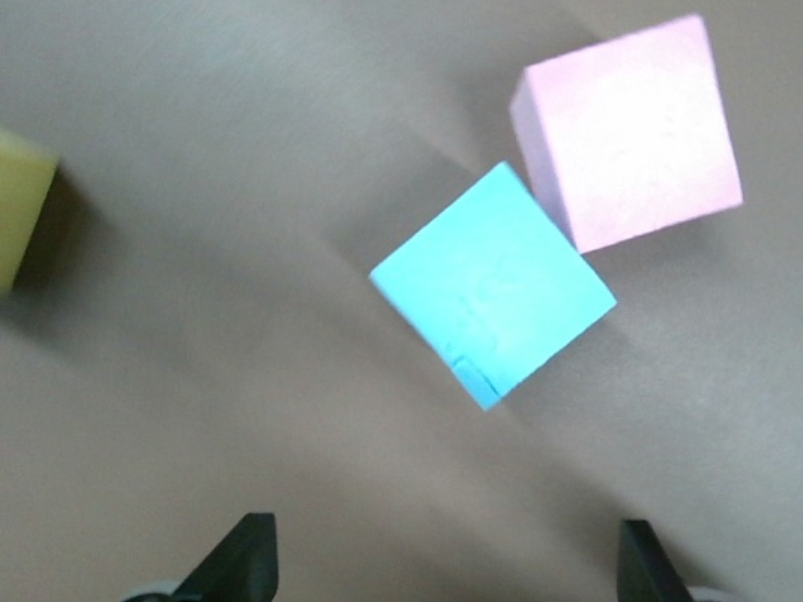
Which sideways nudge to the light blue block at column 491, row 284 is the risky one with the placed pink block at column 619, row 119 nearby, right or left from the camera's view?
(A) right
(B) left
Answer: A
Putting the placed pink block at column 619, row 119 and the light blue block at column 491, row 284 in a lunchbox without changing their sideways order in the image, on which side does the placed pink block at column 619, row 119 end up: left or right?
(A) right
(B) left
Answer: A
